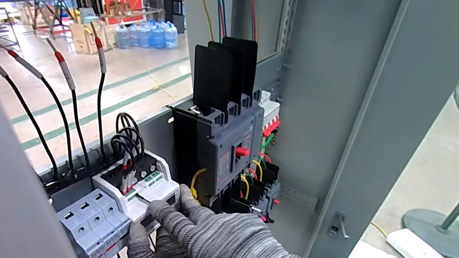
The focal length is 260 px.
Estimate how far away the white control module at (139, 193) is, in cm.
31.5
